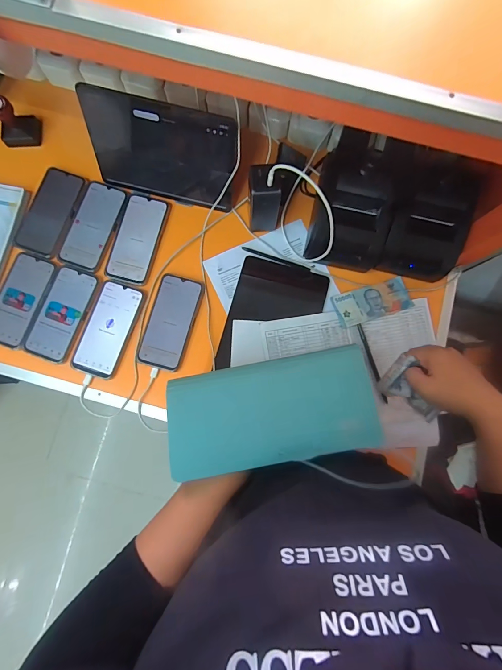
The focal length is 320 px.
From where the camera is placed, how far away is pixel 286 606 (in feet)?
0.66

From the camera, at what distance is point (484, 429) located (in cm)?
36.5

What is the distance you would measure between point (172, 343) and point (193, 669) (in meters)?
0.44

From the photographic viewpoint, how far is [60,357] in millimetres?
566

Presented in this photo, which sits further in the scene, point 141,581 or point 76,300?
point 76,300

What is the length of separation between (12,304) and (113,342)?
197mm

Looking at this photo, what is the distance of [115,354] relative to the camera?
1.856ft

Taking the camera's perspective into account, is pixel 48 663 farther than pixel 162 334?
No

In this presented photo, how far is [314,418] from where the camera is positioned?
43.1cm

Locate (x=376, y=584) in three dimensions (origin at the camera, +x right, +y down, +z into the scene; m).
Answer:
(0.082, 0.164, 0.209)

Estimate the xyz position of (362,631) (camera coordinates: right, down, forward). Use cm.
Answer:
(6.6, 17.7, 18.9)

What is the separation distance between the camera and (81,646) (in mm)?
311

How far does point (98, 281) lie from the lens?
585mm

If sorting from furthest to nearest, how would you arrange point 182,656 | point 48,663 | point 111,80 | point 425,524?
point 111,80 → point 48,663 → point 425,524 → point 182,656

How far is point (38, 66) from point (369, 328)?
0.82 metres

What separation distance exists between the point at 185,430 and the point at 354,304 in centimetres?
37.4

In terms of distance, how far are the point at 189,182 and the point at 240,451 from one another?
1.915ft

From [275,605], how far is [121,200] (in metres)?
0.65

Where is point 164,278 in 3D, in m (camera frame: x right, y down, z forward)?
(-0.161, -0.105, 0.589)

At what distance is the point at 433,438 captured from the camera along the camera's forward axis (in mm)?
566

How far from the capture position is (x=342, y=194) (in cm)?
53.6

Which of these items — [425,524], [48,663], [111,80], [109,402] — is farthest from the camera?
[111,80]
